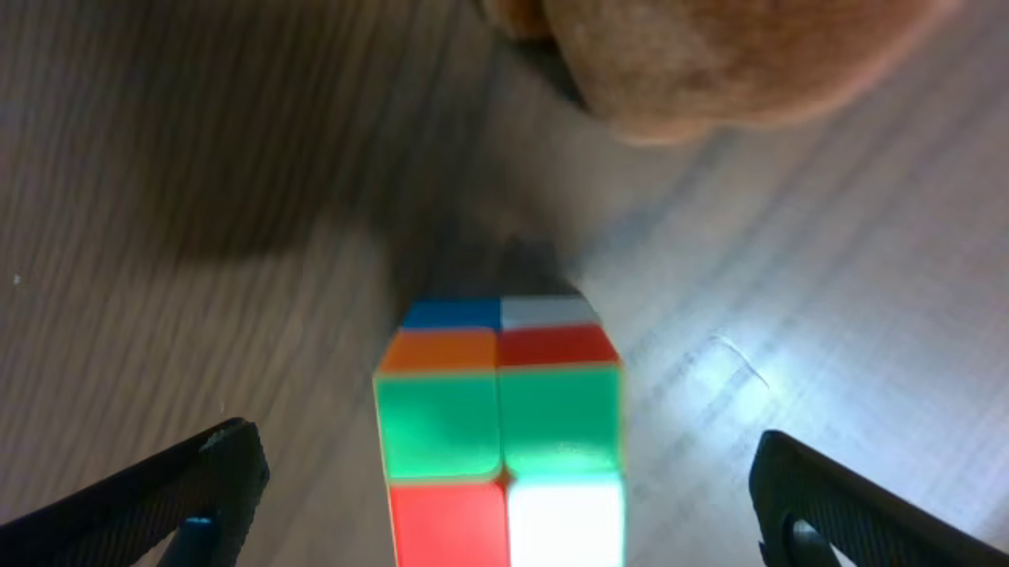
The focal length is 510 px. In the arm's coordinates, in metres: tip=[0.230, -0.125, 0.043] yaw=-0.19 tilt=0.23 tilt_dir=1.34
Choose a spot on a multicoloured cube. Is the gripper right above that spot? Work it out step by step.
Multicoloured cube: at (498, 372)
Going straight down, the gripper lands at: (498, 449)
Gap right in the picture: about 0.000 m
Gap up in the picture: about 0.016 m
Picture right, in the arm's axes = (cos(yaw), sin(yaw)) = (cos(-0.19), sin(-0.19)) = (0.982, -0.189)
Picture up, in the arm's axes = (-sin(yaw), cos(yaw)) = (0.189, 0.982)
Move = gap right * picture right + gap up * picture up = 0.000 * (0.982, -0.189) + 0.016 * (0.189, 0.982) = (0.003, 0.016) m
Goal = tip + move = (0.230, -0.125) + (0.003, 0.016) = (0.233, -0.109) m
Length of the move = sqrt(0.003^2 + 0.016^2) = 0.016 m
Lined up (within 0.02 m)? 0.016 < 0.02, so yes
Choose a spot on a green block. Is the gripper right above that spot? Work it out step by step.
Green block: at (439, 426)
Going straight down, the gripper lands at: (498, 449)
Gap right in the picture: about -0.011 m
Gap up in the picture: about 0.005 m
Picture right, in the arm's axes = (cos(yaw), sin(yaw)) = (cos(-0.19), sin(-0.19)) = (0.982, -0.189)
Picture up, in the arm's axes = (-sin(yaw), cos(yaw)) = (0.189, 0.982)
Move = gap right * picture right + gap up * picture up = -0.011 * (0.982, -0.189) + 0.005 * (0.189, 0.982) = (-0.010, 0.007) m
Goal = tip + move = (0.230, -0.125) + (-0.010, 0.007) = (0.220, -0.118) m
Length of the move = sqrt((-0.010)^2 + 0.007^2) = 0.012 m
Lined up (within 0.02 m)? 0.012 < 0.02, so yes
